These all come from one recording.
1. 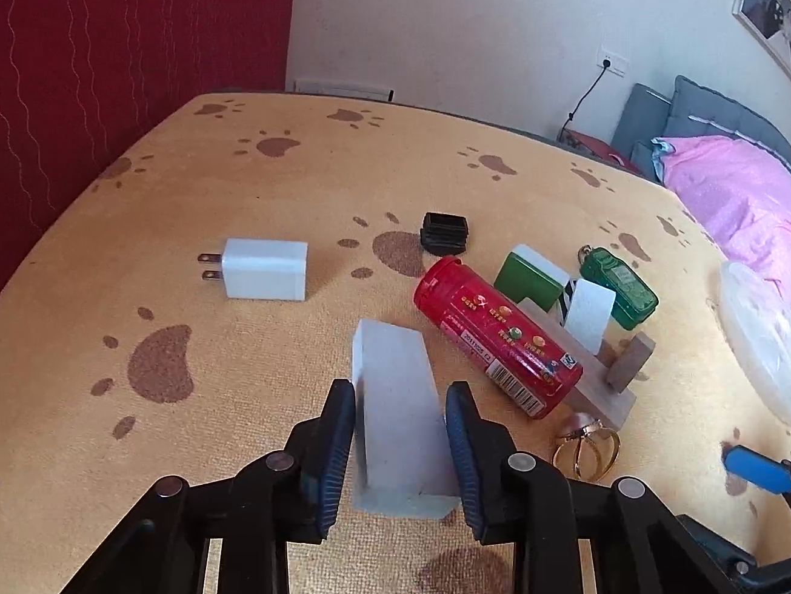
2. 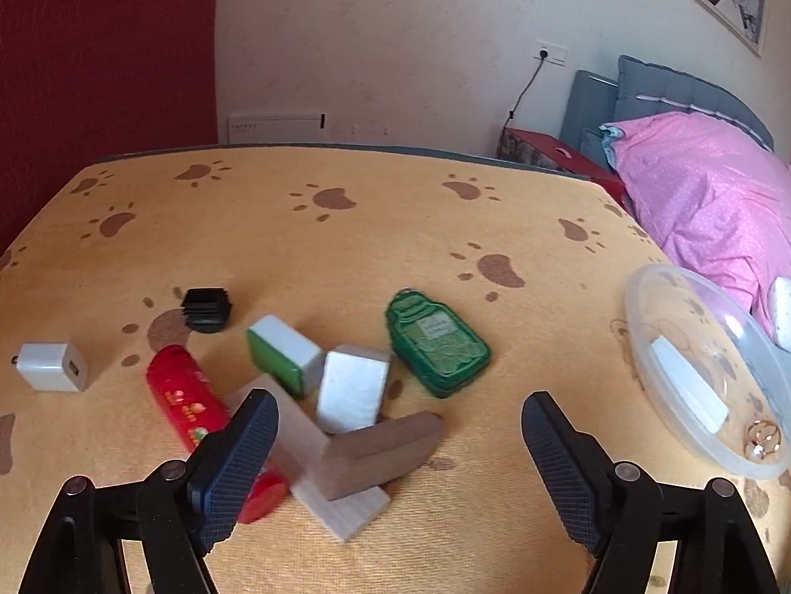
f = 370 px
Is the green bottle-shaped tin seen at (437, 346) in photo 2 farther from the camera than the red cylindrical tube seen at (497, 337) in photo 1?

yes

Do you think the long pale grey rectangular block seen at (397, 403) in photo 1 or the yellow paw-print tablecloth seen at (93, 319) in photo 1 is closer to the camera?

the long pale grey rectangular block

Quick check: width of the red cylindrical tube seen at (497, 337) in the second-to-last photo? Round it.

3 centimetres

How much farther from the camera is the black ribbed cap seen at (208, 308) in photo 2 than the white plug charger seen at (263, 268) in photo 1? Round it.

3 centimetres

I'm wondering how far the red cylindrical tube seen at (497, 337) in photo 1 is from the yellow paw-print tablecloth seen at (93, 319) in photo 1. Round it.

21 centimetres

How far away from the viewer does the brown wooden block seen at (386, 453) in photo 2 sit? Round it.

14 centimetres

